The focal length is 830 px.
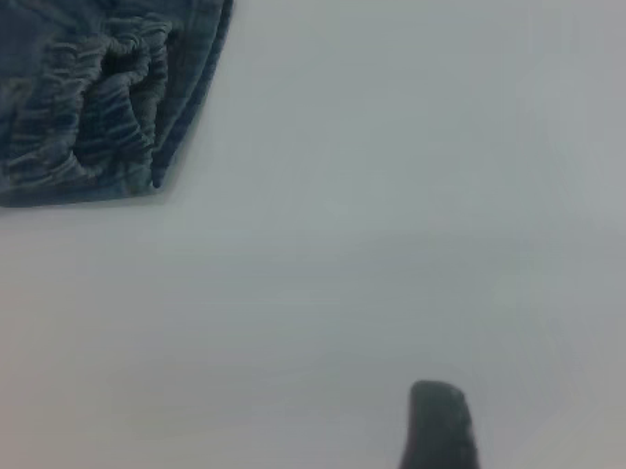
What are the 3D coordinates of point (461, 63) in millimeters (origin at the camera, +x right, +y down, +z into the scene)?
(98, -112, 547)

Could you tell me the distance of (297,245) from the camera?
0.484 m

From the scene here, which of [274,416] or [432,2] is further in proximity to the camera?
[432,2]

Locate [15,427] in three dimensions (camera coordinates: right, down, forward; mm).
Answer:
(-152, 98, 437)

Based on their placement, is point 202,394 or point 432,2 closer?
point 202,394

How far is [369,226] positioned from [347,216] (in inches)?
0.57

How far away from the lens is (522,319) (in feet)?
1.481

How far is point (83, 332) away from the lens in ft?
1.518

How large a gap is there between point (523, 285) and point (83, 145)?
276 mm

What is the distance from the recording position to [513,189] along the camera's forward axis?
19.47 inches

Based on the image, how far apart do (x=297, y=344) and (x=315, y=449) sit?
0.057m

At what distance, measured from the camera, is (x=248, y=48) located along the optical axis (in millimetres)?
564

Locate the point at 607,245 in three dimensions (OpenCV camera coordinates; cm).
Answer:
(16.6, 0.6, 47.1)

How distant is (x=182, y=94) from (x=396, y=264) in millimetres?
181

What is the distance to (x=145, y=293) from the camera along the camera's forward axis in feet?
1.550

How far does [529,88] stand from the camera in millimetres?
533

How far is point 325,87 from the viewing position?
543 mm

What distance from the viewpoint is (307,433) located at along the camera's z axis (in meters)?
0.427

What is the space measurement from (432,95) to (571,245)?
0.134m

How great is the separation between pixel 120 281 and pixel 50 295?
39 mm
